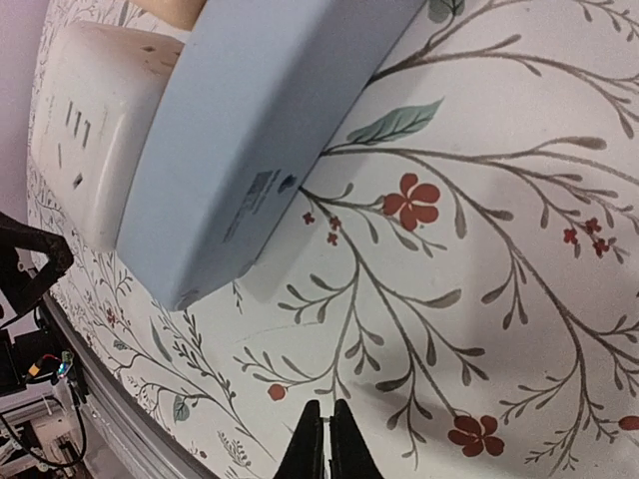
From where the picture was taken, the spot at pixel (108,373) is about 0.27 m away.
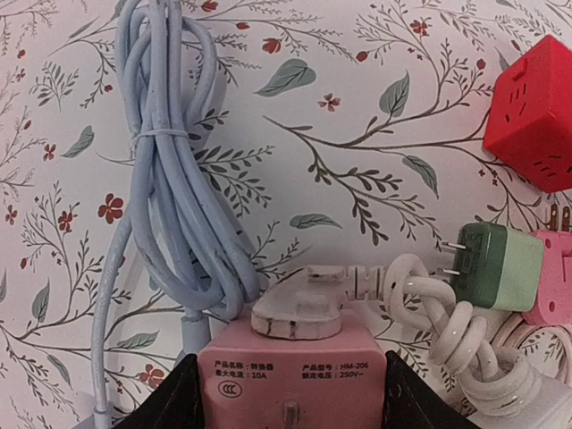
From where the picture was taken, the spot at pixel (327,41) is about 0.16 m away.
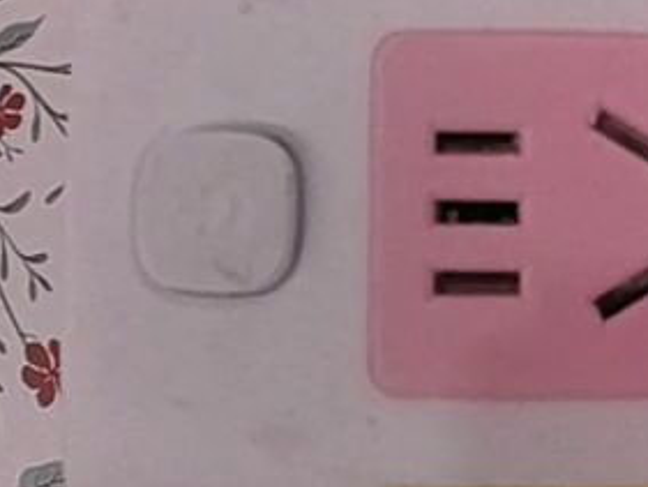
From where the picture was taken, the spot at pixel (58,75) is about 0.20 m away.
